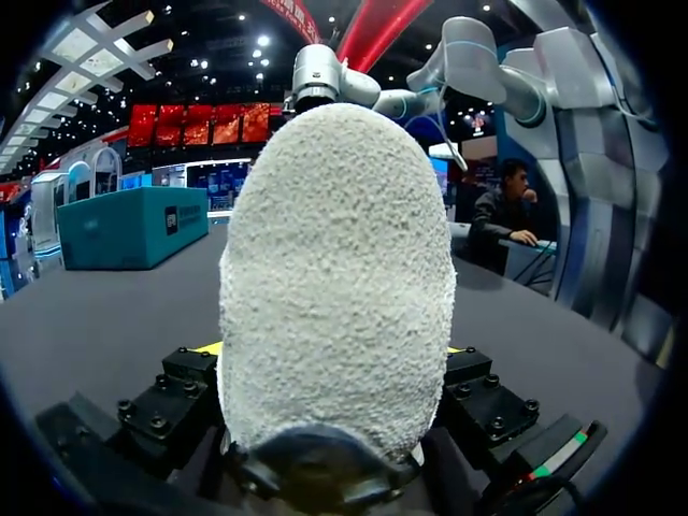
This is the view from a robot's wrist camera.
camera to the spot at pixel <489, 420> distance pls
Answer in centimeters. 4
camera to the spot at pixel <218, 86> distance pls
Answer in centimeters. 392
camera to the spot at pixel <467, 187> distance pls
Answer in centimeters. 418
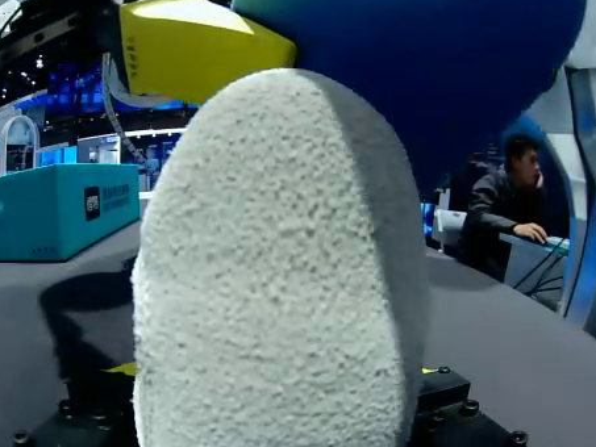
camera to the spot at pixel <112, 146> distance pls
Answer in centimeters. 444
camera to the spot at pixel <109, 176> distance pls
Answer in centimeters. 44
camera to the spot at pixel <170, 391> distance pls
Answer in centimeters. 4
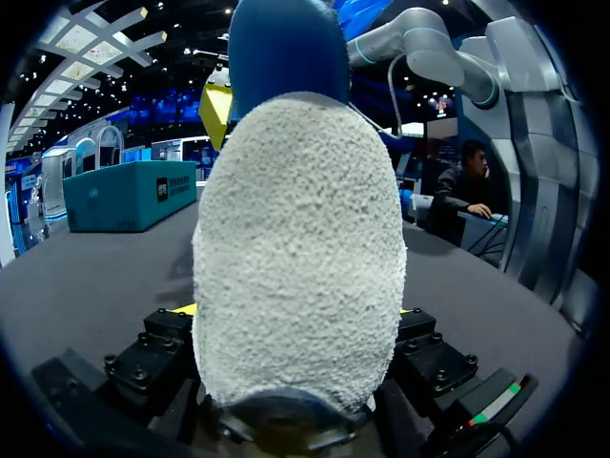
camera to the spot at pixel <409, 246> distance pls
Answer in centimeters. 31
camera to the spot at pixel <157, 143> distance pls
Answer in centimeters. 409
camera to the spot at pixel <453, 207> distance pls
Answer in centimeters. 95
